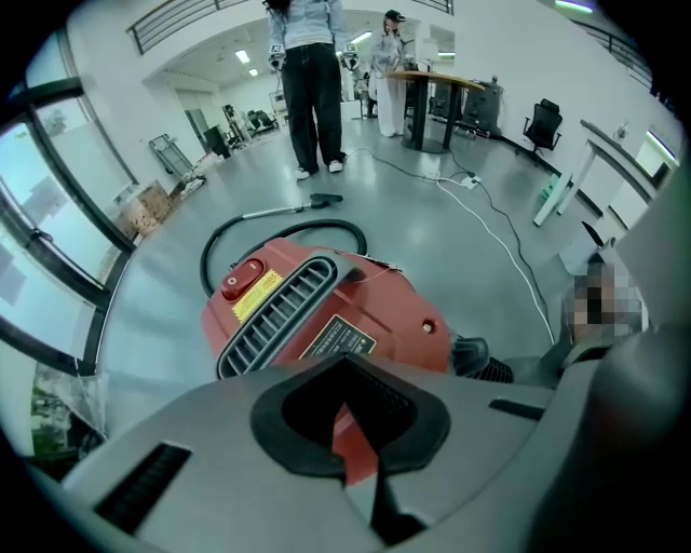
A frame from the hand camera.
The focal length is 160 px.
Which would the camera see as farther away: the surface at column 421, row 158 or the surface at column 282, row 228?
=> The surface at column 421, row 158
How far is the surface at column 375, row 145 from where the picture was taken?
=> 156.1 cm
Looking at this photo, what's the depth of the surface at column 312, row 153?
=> 113.9 cm
